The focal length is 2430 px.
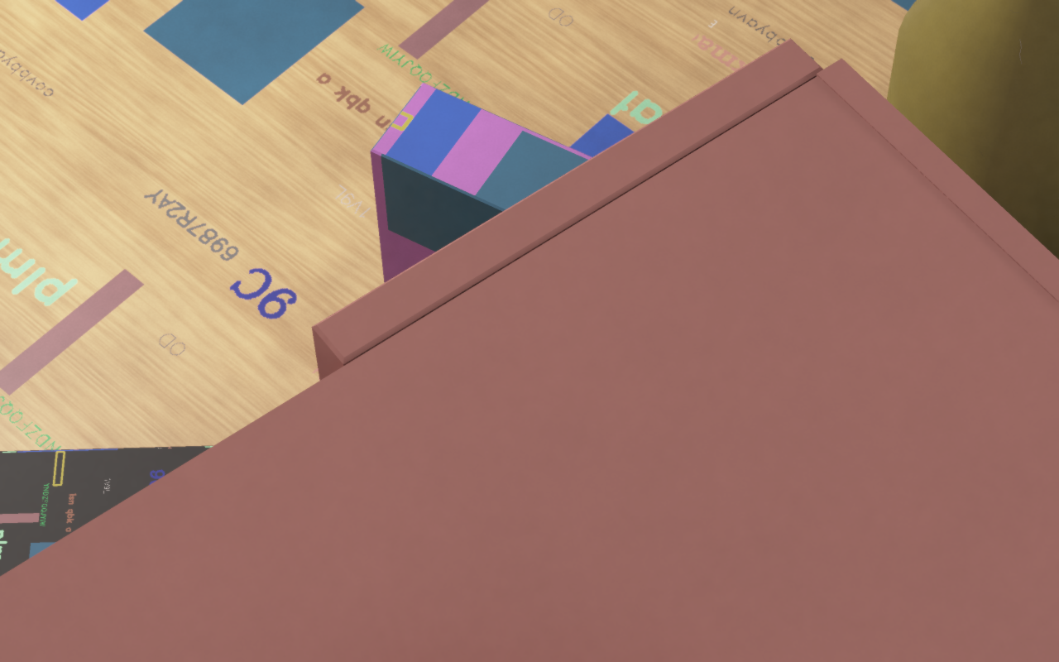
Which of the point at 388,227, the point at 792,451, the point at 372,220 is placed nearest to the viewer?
the point at 792,451

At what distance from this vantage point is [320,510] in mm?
570

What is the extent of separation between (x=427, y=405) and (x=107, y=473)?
435 millimetres

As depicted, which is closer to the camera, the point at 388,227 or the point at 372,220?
the point at 388,227

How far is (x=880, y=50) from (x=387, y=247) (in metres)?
0.332

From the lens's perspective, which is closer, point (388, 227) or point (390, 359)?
point (390, 359)

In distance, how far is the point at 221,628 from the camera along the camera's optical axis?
1.813 ft

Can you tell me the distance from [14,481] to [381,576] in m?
0.466

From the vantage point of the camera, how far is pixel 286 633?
21.72 inches

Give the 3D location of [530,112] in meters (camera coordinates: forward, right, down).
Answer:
(1.175, 0.001, -0.106)

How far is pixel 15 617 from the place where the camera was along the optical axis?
21.84 inches

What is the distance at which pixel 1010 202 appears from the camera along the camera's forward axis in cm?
88.9

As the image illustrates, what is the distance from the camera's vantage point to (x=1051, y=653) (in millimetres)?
547

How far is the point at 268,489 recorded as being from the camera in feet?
1.879

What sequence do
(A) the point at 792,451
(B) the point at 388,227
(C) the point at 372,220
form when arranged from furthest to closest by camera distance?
(C) the point at 372,220 > (B) the point at 388,227 > (A) the point at 792,451

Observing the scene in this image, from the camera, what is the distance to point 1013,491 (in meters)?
0.570

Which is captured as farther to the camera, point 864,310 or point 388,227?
point 388,227

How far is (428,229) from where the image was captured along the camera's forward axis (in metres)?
0.951

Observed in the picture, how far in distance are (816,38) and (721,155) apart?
58.8 cm

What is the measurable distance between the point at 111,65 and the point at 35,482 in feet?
0.918

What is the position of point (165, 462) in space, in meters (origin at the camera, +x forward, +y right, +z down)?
(0.995, -0.150, 0.054)

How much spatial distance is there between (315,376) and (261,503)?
1.711 ft

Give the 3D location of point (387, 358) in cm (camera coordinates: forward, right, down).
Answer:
(59.3, -3.5, 0.7)
